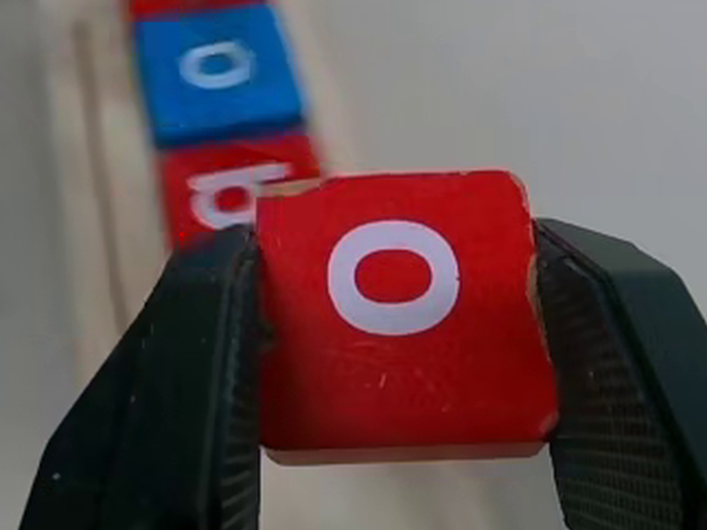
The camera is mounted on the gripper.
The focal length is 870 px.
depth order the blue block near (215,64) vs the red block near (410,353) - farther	The blue block.
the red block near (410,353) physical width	28 millimetres.
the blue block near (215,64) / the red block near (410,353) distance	108 millimetres.
